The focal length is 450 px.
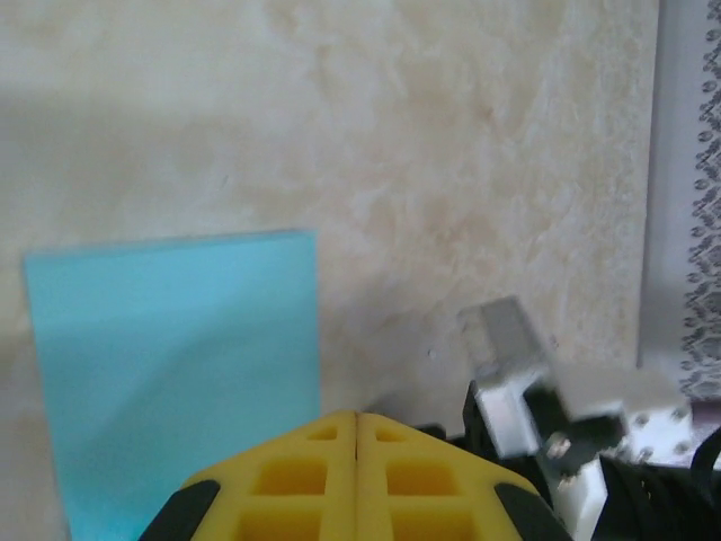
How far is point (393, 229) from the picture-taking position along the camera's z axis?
22.5cm

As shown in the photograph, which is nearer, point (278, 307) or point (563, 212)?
point (278, 307)

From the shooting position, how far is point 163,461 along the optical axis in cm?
15.2

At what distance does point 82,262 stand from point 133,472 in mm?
71

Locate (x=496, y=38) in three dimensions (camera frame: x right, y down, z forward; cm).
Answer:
(9.0, -14.8, 27.7)

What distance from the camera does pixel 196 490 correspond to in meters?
0.062

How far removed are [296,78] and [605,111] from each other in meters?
0.370

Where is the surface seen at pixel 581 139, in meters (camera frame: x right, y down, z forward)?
(0.201, -0.119, 0.386)

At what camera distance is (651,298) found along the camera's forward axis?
60.0 cm

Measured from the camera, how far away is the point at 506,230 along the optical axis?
1.001 ft

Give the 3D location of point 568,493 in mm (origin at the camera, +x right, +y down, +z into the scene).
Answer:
(76, 77, 155)

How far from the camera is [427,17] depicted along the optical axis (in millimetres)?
230

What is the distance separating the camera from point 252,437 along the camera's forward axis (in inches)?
6.97

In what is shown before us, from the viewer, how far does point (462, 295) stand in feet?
0.899

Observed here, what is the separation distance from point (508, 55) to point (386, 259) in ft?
0.572

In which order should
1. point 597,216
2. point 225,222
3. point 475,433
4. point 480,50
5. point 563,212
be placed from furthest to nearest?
point 597,216 > point 563,212 > point 480,50 > point 475,433 > point 225,222

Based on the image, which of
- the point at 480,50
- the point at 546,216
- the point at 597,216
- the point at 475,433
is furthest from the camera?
the point at 597,216

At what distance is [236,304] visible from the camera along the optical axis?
167 millimetres

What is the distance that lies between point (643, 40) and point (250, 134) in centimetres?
52.6

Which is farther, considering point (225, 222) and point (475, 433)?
point (475, 433)

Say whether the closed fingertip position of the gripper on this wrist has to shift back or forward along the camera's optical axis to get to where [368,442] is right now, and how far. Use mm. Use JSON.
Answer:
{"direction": "back", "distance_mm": 17}

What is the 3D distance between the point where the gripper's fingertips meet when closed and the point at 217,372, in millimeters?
87

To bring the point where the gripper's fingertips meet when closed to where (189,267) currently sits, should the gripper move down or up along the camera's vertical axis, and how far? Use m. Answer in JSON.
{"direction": "up", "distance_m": 0.037}

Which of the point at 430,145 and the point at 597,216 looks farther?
the point at 597,216

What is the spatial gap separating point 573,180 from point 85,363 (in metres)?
0.384

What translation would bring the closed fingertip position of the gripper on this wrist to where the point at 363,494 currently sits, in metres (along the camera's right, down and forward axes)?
(0.001, -0.004, -0.032)

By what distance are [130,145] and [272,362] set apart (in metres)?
0.095
